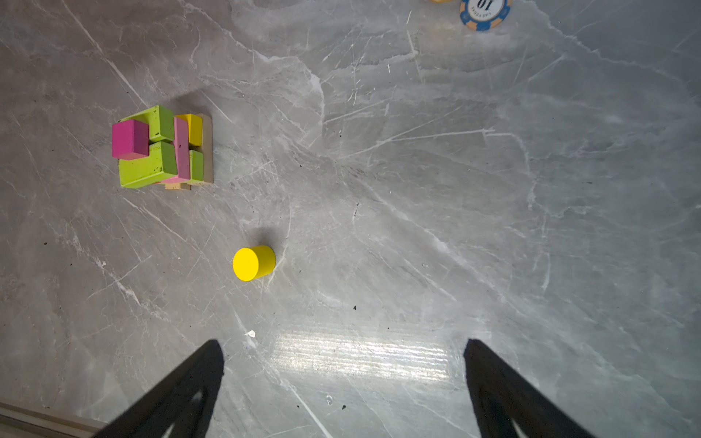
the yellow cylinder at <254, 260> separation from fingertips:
6.5 in
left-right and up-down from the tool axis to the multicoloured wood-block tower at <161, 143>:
6.8 in left, 1.4 in up
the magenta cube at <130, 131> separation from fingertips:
10.5 in
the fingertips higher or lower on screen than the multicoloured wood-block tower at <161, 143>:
lower
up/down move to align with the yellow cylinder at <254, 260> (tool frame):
2.2 in down
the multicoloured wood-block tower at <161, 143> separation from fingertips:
9.9 in
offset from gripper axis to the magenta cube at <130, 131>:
7.7 in left, 1.9 in up
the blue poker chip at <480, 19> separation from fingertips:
10.5 in
